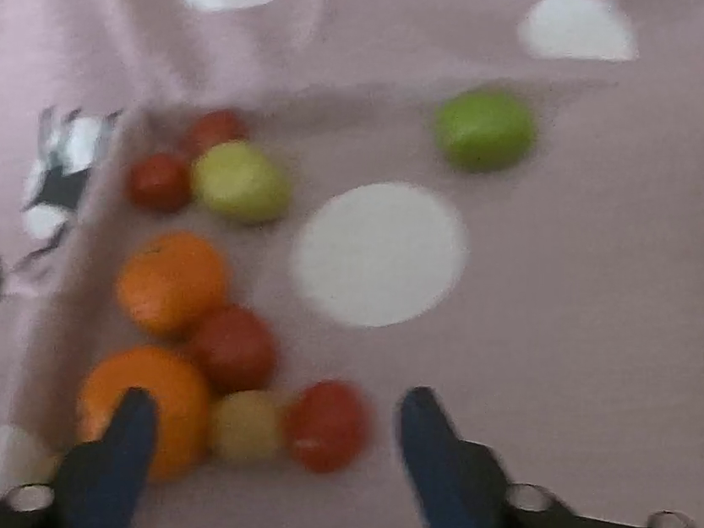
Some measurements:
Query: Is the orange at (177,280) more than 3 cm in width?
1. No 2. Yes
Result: 2
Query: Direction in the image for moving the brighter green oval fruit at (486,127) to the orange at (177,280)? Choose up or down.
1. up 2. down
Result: 2
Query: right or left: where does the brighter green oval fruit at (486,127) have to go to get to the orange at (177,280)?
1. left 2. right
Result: 1
